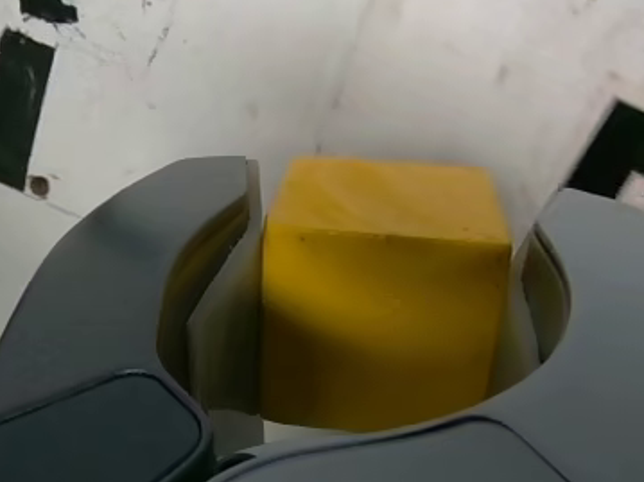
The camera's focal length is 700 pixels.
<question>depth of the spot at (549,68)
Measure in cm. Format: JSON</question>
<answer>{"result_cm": 21.9}</answer>
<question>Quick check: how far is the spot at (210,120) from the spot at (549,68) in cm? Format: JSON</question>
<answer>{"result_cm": 10.5}</answer>
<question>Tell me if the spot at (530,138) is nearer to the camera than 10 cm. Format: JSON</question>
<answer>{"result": false}</answer>
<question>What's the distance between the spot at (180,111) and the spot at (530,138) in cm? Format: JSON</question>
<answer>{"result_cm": 11.1}</answer>
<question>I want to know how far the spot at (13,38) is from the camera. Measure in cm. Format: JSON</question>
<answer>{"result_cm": 22.0}</answer>
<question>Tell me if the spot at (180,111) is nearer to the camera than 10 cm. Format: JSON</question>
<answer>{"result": false}</answer>
